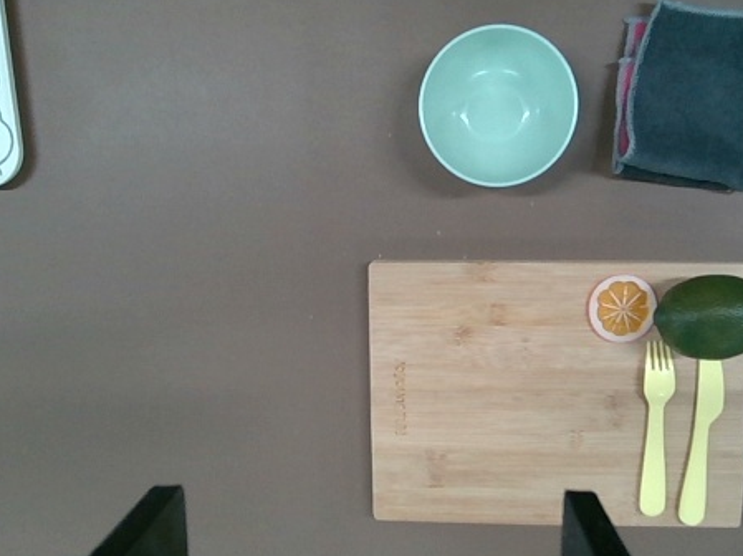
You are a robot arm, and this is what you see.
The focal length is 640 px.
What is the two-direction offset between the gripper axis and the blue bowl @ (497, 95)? Right 76 mm / up 163 mm.
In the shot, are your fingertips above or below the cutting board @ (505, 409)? Below.
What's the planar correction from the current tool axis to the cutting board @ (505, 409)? Right 87 mm / down 107 mm.
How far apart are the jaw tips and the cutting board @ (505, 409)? 415 mm.
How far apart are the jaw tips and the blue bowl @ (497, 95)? 424 mm.
